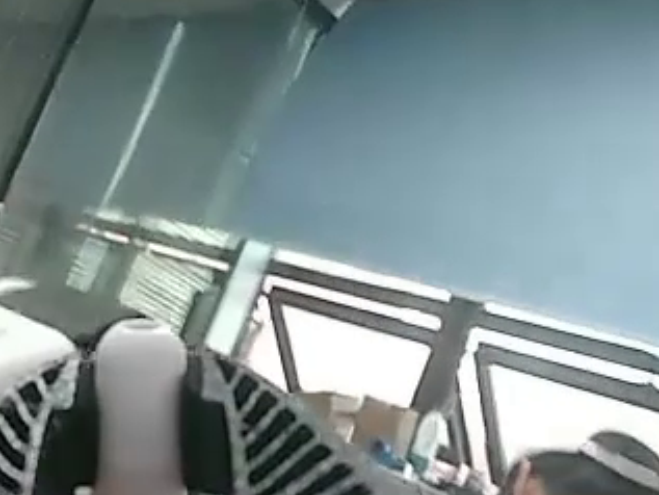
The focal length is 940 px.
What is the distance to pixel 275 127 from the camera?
3152 mm

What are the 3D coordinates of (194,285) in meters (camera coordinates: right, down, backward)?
(-0.432, 0.124, -3.001)

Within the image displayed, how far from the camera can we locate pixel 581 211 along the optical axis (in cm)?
232.4

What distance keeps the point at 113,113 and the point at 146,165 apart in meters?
0.20

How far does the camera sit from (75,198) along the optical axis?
8.607 feet

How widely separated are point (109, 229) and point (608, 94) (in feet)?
4.56

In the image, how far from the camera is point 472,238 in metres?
2.50

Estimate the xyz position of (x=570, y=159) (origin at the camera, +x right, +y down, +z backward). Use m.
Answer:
(0.580, -0.216, -2.393)

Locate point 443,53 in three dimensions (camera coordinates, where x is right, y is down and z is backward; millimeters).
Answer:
(325, -560, -2774)

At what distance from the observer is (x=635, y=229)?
2220 mm

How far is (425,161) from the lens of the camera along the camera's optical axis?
269.2 cm

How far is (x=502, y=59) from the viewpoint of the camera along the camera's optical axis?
2628 millimetres

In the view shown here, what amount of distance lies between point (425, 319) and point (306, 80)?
0.99 meters

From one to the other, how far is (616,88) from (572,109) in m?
0.11

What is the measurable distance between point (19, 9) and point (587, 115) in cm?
147.4

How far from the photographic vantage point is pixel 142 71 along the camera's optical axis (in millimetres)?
2733

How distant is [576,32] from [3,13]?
1480 millimetres

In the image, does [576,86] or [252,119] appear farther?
[252,119]

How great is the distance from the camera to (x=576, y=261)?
2290 mm
